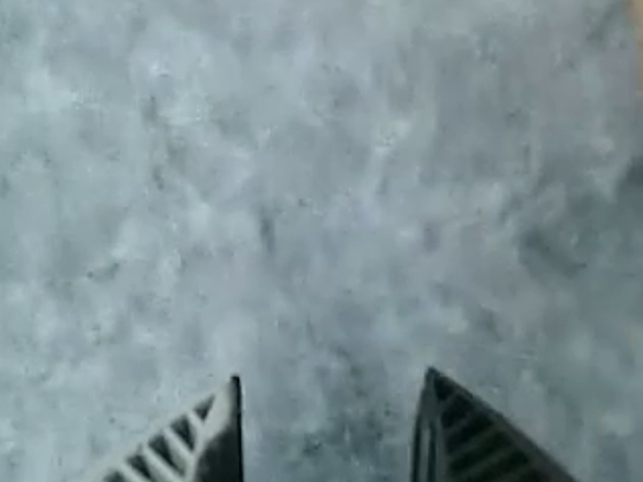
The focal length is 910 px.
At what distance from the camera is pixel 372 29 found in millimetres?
198

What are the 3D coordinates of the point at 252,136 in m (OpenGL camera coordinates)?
(-0.014, 0.022, -0.191)

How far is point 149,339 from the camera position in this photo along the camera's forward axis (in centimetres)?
17.9

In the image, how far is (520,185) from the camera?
184 millimetres

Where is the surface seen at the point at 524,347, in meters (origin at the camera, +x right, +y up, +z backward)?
(0.039, -0.020, -0.174)

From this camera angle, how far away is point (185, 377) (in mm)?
176

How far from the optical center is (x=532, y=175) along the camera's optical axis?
0.185 meters

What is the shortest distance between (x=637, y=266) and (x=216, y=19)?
102 mm

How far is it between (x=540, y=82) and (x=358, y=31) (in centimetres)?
4.0

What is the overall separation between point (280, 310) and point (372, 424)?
2.9cm

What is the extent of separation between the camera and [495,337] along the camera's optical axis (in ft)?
0.573

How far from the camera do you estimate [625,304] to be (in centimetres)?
17.5

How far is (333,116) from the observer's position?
0.192 metres

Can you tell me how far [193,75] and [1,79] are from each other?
41 mm

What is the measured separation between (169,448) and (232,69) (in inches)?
3.98

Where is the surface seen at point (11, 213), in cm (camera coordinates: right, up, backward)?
(-6.3, 0.5, -18.9)

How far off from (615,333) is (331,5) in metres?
0.091

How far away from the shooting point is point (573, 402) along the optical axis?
170mm
